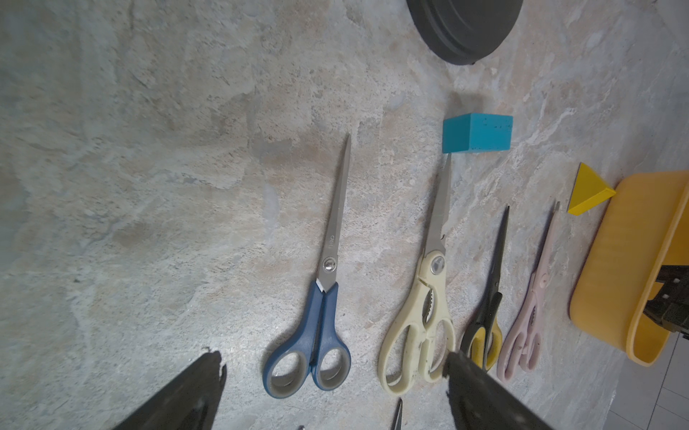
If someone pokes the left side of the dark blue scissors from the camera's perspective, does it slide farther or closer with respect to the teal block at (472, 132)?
Closer.

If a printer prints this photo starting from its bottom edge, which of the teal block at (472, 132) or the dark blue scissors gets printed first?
The dark blue scissors.

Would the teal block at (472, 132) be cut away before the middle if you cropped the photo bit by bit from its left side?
No.

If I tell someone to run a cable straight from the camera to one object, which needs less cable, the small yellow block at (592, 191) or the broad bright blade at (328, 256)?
The broad bright blade.

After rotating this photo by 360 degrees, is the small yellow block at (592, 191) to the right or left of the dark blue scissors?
Right.

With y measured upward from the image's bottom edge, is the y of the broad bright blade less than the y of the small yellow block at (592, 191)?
Yes.

